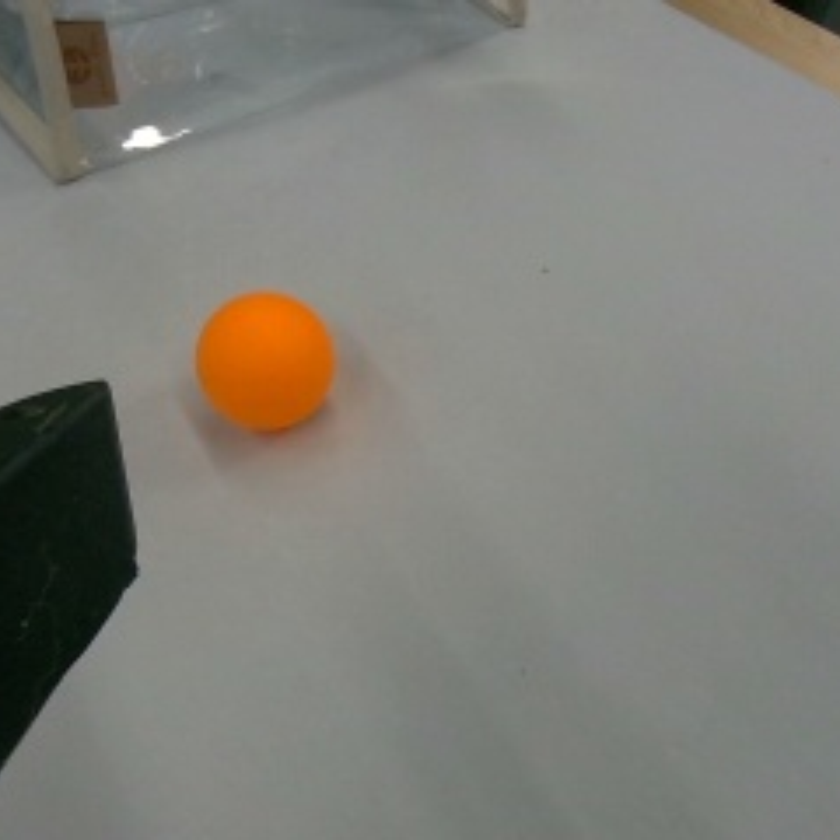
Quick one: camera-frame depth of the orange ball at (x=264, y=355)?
20.9 centimetres
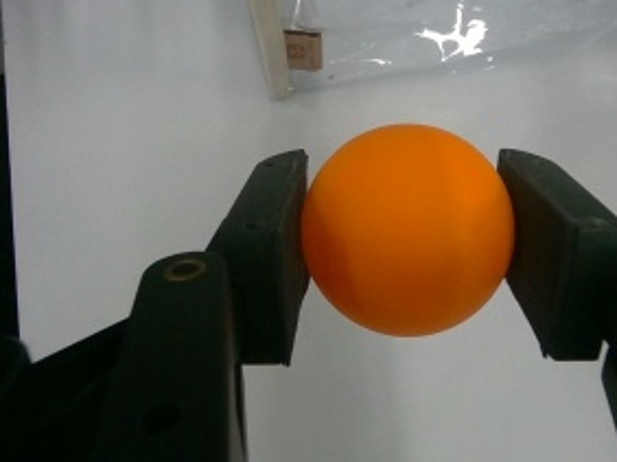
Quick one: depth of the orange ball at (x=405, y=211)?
8.7 centimetres
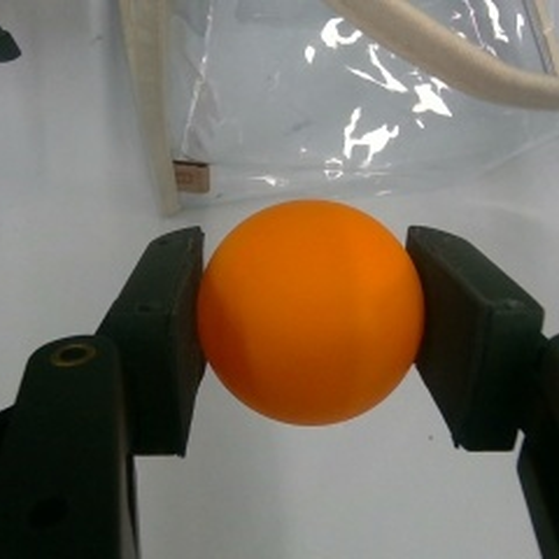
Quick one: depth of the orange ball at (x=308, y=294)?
8.7 centimetres
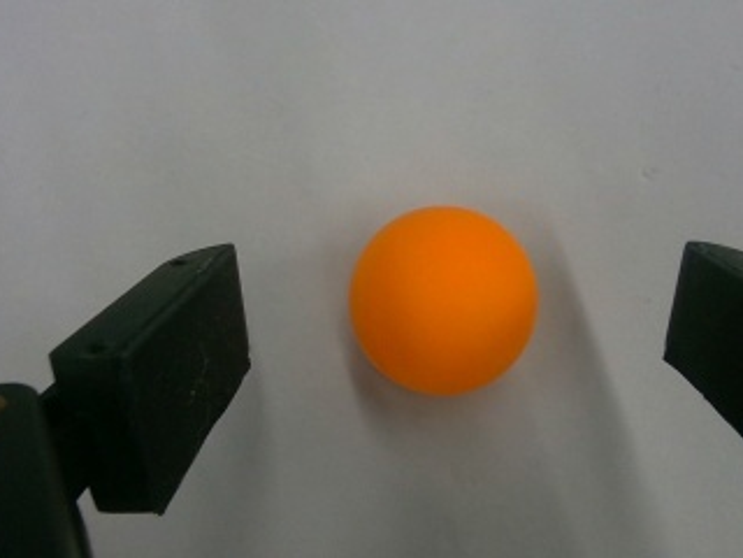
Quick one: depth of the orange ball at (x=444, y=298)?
9.3 centimetres
